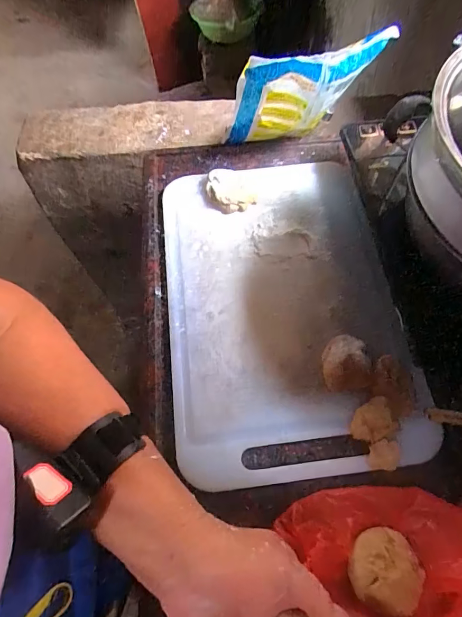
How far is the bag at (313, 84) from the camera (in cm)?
52.9
